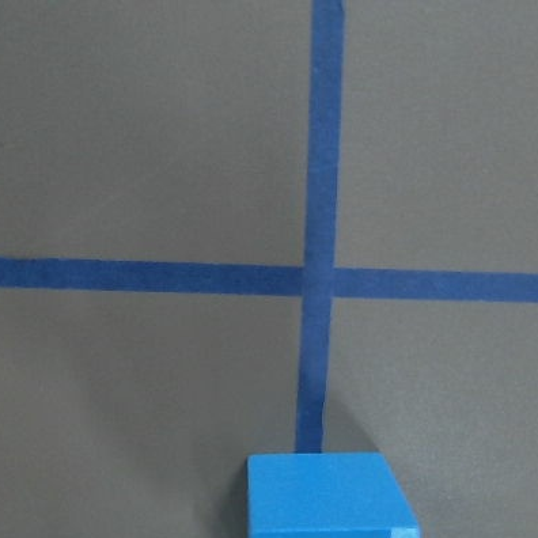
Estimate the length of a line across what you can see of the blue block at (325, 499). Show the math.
Actual size ≈ 4.8 cm
Edges: (247, 499), (405, 499)
Size in the image = 405 − 247 = 158 px
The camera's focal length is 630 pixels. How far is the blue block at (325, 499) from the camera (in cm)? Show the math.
Distance from the camera = focal length × actual size / size in the image = 630 × 4.8 / 158 = 19.1 cm
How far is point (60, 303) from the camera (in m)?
0.205
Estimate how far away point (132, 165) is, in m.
0.197
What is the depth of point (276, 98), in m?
0.195
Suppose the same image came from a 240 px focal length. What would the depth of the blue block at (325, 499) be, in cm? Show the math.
Distance from the camera = focal length × actual size / size in the image = 240 × 4.8 / 158 = 7.3 cm
